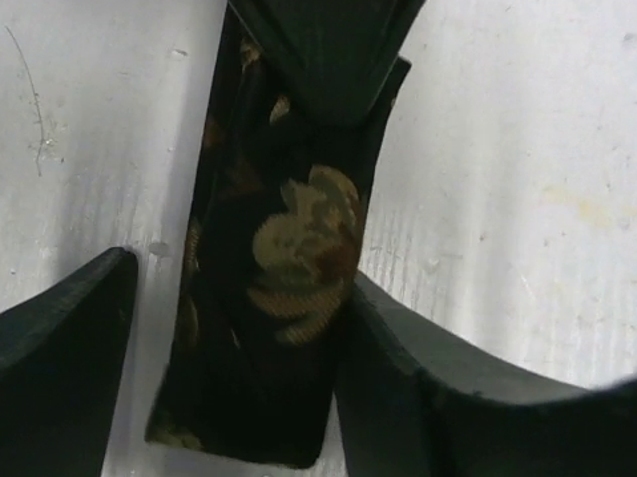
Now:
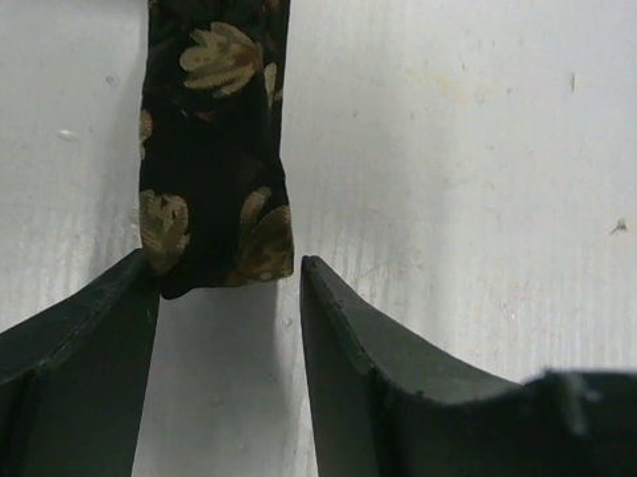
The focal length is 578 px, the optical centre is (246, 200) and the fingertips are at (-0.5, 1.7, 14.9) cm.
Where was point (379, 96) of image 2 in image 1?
[510, 217]
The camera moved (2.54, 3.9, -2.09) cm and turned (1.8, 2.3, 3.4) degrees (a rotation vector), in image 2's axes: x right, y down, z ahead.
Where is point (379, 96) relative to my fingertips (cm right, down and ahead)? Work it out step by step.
In image 1: (510, 217)
Lens distortion: small
Corrected for the turn = (510, 217) rotated by (-1.8, -2.3, -3.4) degrees = (484, 220)
Shift in y = 220 - 96 = 124 px
Pixels from centre = 220 - 200 = 20 px
Depth = (focal length · move down - pixels from centre · move ahead) / shift = (578 · 3.9 - 20 · (-2.09)) / 124 = (2254.2 - (-41.8)) / 124 = 2296 / 124 = 18.5 cm
Right of the camera = (x - centre x) · depth / focal length = (379 - 246) · 18.5 / 578 = 4.3 cm
Down from the camera = (y - centre y) · depth / focal length = (96 - 200) · 18.5 / 578 = -3.3 cm
Offset = (right, down, depth) - fingertips = (4.3, -3.3, 18.5) - (-0.5, 1.7, 14.9) = (4.8, -5.0, 3.6) cm
Between the fingers? no
